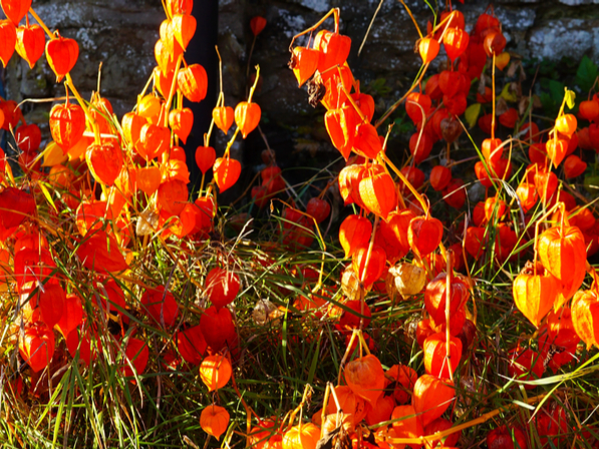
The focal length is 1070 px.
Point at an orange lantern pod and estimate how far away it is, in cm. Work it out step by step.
Position in the image: (564, 256)
Edge pixels: (554, 227), (574, 290)
Size in pixels = √((574 - 554)² + (290 - 227)²) = 66 px
Physical size ≈ 5.5 cm
Depth = focal length × physical size / size in pixels = 1070 × 5.5 / 66 = 89.2 cm
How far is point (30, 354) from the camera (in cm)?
101.6
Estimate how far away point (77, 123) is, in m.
1.174
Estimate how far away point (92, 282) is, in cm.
106.9
